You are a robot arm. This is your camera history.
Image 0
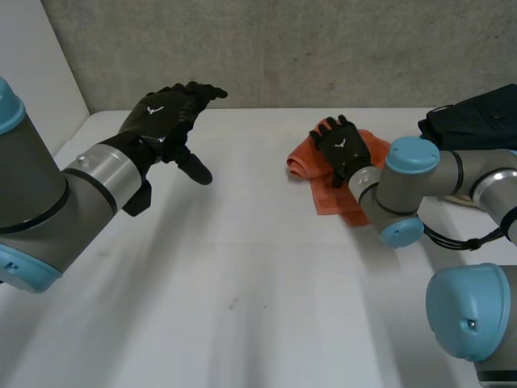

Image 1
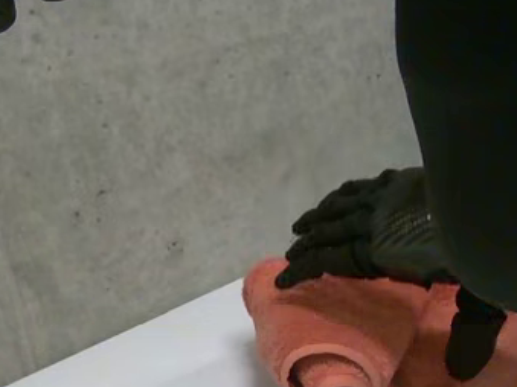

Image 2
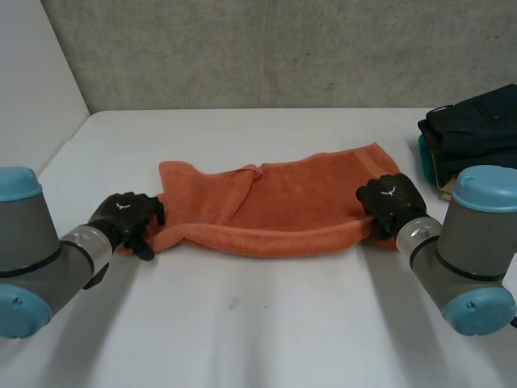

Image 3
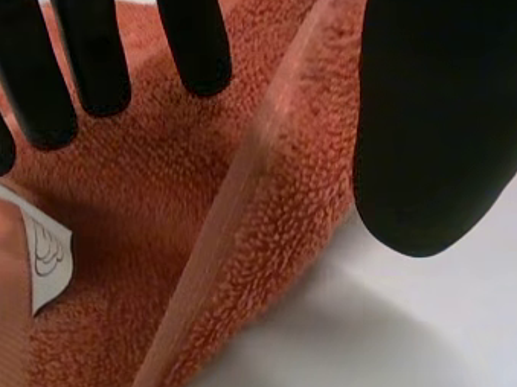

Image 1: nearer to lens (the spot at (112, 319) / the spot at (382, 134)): the spot at (112, 319)
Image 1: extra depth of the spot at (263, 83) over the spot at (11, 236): 22.2 cm
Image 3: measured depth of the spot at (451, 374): 20.7 cm
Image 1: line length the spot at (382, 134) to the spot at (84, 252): 53.0 cm
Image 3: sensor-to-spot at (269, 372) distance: 21.6 cm
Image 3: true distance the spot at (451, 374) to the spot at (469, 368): 0.6 cm
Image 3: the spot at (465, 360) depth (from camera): 21.0 cm
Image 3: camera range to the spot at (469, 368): 20.8 cm
